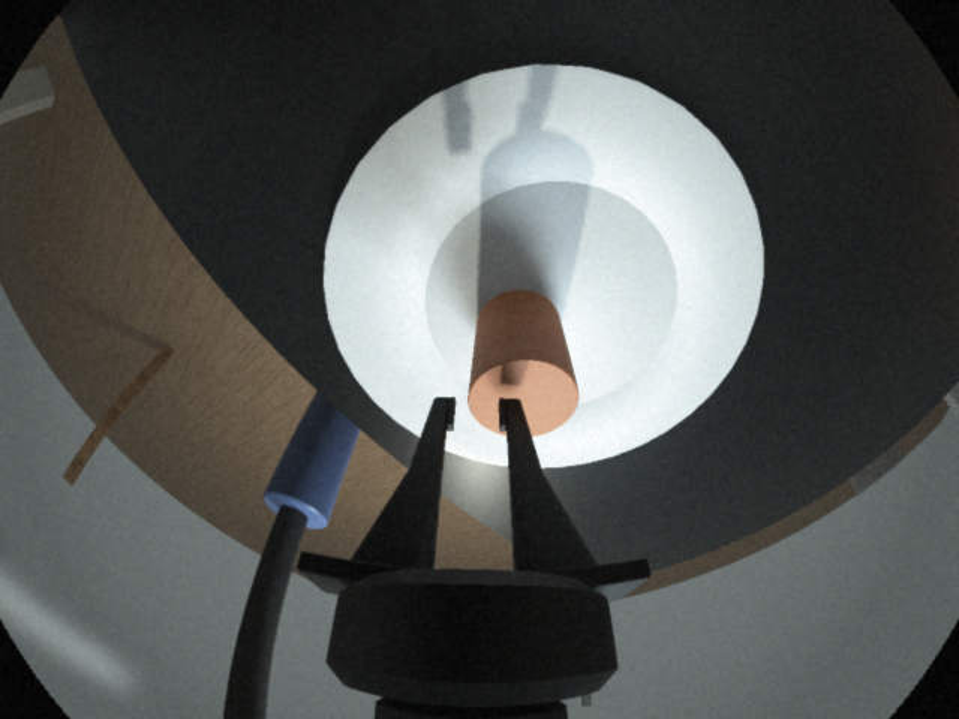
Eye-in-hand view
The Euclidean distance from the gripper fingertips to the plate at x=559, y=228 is 0.09 meters.
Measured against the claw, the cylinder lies right.
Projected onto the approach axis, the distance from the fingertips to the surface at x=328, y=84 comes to 0.07 meters.
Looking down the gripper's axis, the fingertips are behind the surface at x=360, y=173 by 0.05 meters.
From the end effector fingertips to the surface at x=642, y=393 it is 0.13 meters.
